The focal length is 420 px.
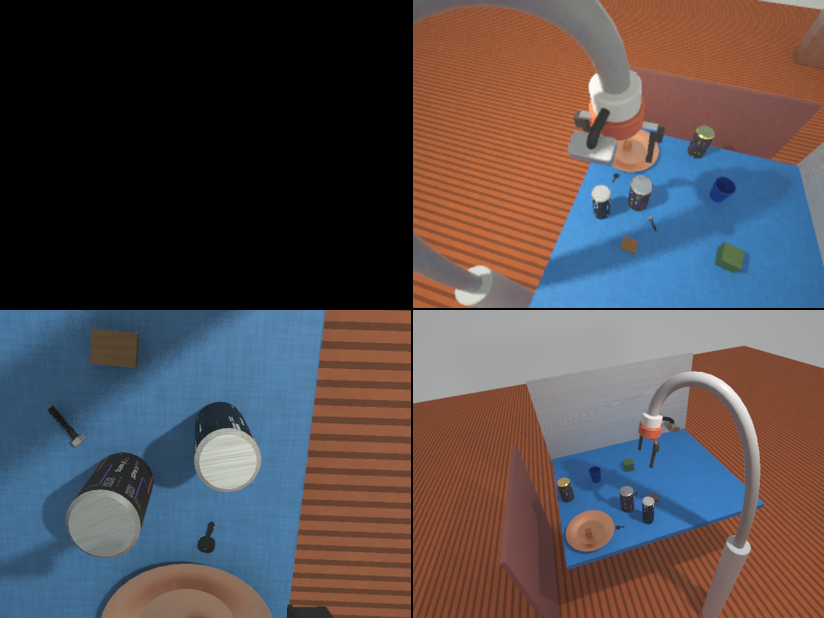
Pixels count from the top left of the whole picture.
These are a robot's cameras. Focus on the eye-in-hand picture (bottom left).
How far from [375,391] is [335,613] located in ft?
2.324

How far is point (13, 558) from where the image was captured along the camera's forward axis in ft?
1.649

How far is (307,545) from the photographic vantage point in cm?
128.0

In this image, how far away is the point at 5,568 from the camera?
1.662 ft

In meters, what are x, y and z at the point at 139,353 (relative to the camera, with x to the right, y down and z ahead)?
(-0.069, -0.114, 0.432)

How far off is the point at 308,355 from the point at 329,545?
0.954 m

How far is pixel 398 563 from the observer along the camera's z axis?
1.303 meters

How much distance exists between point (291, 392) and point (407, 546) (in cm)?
103.6

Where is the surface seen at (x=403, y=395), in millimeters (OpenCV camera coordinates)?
(529, -183, 1146)

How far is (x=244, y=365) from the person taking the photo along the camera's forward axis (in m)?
0.438

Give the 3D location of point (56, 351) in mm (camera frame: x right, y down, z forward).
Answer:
(-155, -118, 429)

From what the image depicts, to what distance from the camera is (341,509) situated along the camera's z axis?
1.245 metres

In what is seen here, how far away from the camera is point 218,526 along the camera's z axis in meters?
0.494

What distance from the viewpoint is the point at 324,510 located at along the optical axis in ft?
4.087

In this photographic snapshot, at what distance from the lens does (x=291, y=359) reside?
1.435 feet
